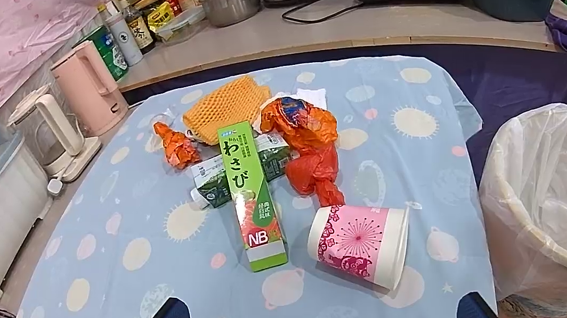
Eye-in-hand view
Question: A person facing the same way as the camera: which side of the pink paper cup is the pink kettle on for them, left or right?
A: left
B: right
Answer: A

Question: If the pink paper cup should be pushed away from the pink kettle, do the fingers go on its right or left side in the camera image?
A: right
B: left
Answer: B

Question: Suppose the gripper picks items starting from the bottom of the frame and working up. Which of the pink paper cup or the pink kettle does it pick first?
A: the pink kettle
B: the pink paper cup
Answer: B

